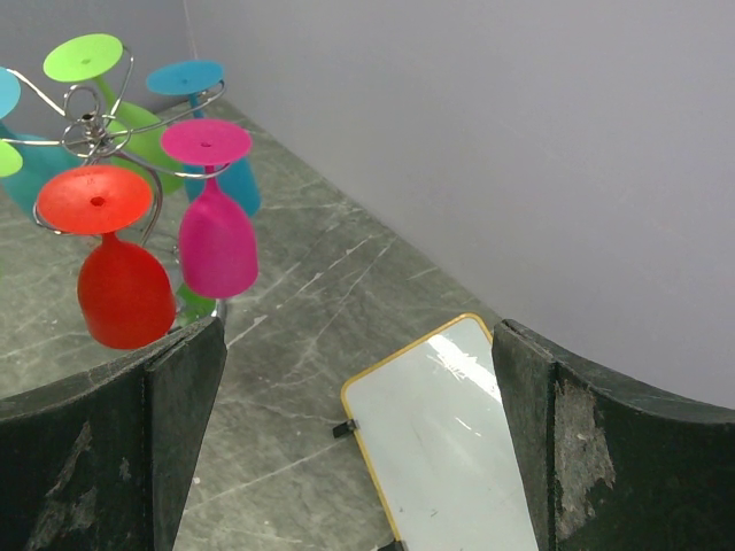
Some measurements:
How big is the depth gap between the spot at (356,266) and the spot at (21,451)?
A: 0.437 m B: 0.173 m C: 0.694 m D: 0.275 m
C
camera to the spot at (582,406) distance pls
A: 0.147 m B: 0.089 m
B
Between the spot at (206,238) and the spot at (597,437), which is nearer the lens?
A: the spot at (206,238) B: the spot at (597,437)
B
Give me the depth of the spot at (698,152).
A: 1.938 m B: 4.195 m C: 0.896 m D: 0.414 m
D
